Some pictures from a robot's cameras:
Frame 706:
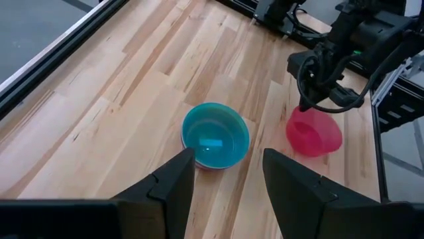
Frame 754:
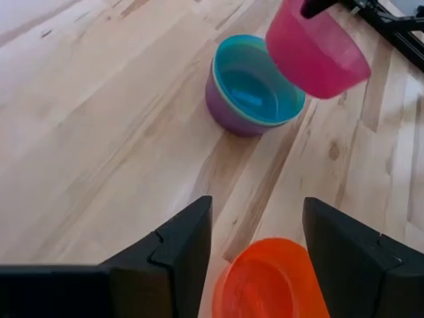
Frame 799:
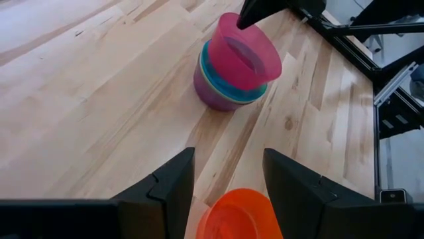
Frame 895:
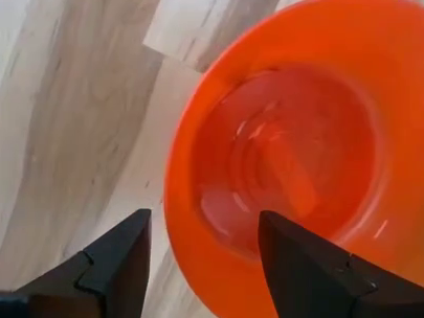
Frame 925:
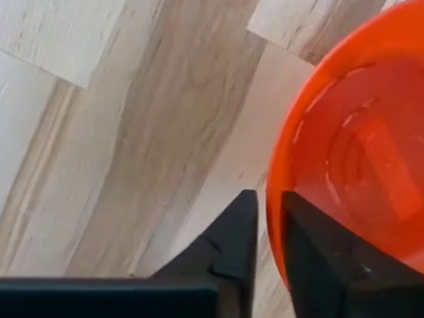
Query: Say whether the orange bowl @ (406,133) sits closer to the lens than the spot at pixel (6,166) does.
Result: Yep.
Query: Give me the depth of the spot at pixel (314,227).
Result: It's 7.8 centimeters away.
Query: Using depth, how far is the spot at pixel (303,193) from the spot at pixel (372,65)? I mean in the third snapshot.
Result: They're about 81.4 centimeters apart.
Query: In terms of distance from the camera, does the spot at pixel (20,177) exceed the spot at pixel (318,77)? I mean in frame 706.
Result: Nope.
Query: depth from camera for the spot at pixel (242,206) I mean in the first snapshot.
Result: Somewhere near 38.5 centimeters.
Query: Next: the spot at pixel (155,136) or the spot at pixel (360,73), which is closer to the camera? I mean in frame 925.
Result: The spot at pixel (360,73), by the look of it.
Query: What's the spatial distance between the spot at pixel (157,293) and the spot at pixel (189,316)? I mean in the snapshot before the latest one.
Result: They're about 2.1 centimeters apart.
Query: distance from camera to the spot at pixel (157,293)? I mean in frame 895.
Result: Depth: 15.9 centimeters.
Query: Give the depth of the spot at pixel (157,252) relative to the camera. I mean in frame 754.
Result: Its depth is about 6.6 centimeters.
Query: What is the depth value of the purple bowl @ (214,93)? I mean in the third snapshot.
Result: Somewhere near 31.7 centimeters.
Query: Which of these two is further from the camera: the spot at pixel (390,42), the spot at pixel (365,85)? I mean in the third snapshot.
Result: The spot at pixel (390,42) sits farther back.
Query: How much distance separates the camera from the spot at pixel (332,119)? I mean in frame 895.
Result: 16.0 centimeters.
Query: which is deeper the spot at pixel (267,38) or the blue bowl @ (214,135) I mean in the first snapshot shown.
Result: That's the spot at pixel (267,38).
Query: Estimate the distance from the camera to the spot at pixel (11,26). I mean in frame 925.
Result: 14.0 centimeters or so.
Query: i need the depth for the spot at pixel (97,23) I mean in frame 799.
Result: 32.5 centimeters or so.
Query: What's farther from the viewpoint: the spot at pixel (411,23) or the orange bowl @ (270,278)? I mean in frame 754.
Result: My answer is the spot at pixel (411,23).
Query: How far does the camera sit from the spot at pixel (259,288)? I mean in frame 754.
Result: Depth: 29.0 centimeters.
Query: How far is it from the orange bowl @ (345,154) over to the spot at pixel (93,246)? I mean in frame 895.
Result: 13.0 centimeters
